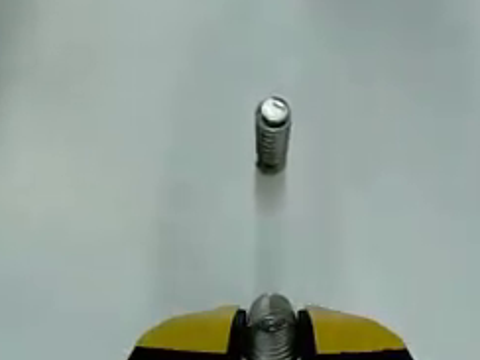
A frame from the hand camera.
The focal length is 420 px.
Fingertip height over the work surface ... 2.7 inches
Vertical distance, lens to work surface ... 8.2 inches
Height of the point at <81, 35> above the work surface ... 0.0 inches
